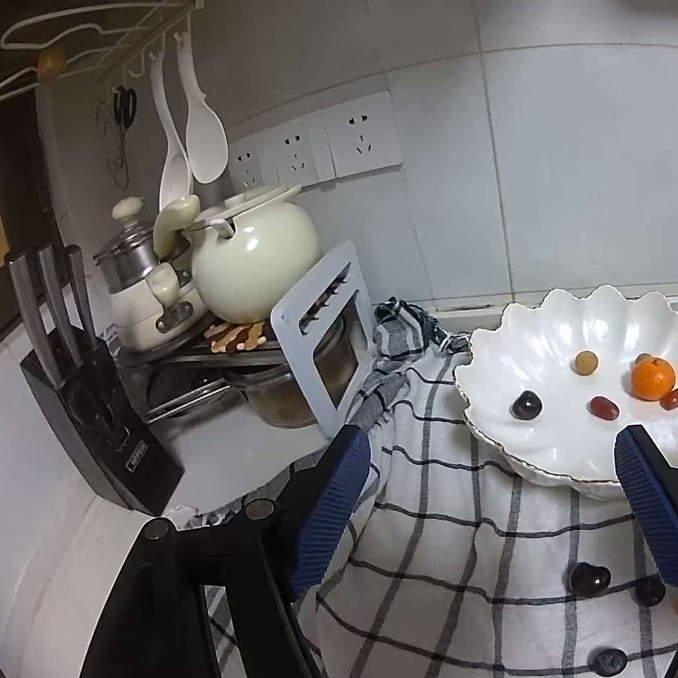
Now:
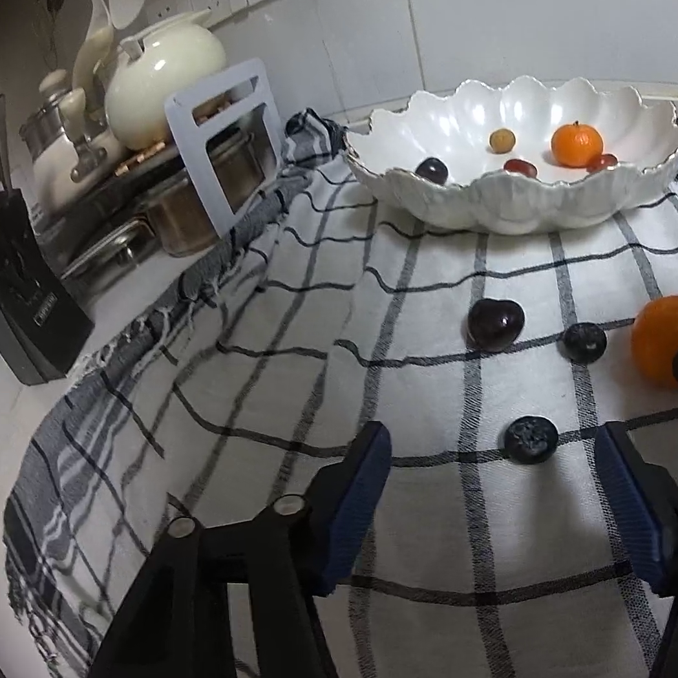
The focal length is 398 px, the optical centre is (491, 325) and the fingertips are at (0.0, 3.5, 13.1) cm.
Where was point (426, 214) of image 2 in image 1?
[531, 478]
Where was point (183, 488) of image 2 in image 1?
out of view
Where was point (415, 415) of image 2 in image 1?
[530, 641]
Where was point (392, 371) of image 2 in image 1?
[511, 608]
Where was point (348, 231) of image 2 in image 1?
[453, 452]
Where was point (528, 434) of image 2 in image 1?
[609, 661]
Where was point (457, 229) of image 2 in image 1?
[555, 486]
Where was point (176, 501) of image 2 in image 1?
out of view
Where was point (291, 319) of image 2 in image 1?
[416, 545]
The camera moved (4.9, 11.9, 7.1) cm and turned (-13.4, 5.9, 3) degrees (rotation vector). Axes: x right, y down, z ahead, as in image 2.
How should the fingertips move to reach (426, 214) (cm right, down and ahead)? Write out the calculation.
Same point in image 1: (531, 478)
Lens distortion: too large to triangulate
Estimated depth ~ 24.4 cm
Right of the camera ~ -4.2 cm
Down from the camera ~ -7.0 cm
From the fingertips = (right, down, depth) - fingertips = (-4.2, -7.0, 24.4) - (0.0, 3.5, 13.1) = (-4.2, -10.5, 11.3) cm
Between the fingers? no
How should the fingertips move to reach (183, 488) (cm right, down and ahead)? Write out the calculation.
Same point in image 1: out of view, so can't triangulate
Estimated depth ~ 14.6 cm
Right of the camera ~ -15.9 cm
Down from the camera ~ 8.5 cm
From the fingertips = (right, down, depth) - fingertips = (-15.9, 8.5, 14.6) - (0.0, 3.5, 13.1) = (-15.9, 5.0, 1.5) cm
Between the fingers? no
